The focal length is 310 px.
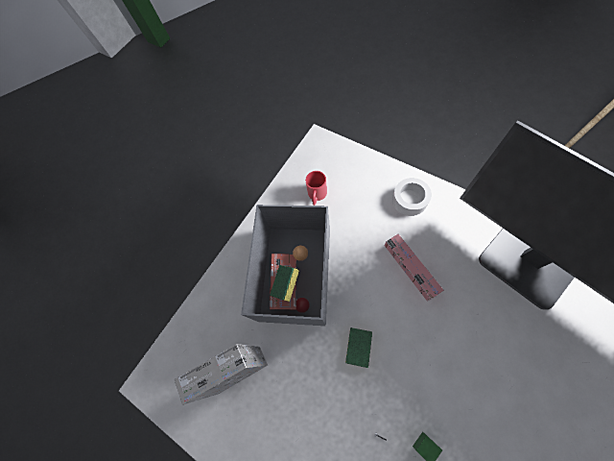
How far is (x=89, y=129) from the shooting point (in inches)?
84.76

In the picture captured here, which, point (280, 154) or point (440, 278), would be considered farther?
point (280, 154)

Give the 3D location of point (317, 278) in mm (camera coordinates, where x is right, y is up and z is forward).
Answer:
(31, -144, 949)

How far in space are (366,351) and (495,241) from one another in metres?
0.503

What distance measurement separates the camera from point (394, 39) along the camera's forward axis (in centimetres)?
217.0

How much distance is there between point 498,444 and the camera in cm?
75.4

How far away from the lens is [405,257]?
907 millimetres

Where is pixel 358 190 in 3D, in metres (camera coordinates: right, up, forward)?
(0.172, 0.134, 1.048)

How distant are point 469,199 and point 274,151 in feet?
4.272

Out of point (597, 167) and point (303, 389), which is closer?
point (597, 167)

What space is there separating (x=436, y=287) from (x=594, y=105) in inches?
72.49

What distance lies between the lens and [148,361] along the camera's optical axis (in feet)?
2.989

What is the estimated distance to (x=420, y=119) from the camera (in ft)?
6.232

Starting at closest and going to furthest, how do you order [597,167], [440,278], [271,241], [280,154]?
[597,167] < [440,278] < [271,241] < [280,154]

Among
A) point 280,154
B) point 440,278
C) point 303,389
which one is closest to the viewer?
point 303,389

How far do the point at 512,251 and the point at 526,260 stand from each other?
0.042 m

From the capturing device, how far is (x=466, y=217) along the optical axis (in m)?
0.974

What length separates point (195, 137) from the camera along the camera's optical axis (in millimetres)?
2028

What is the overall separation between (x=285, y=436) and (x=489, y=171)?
32.85 inches

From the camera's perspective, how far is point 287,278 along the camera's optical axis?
82.0cm

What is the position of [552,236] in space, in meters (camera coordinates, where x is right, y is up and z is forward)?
(0.587, -0.015, 0.748)

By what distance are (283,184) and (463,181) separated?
1140 millimetres
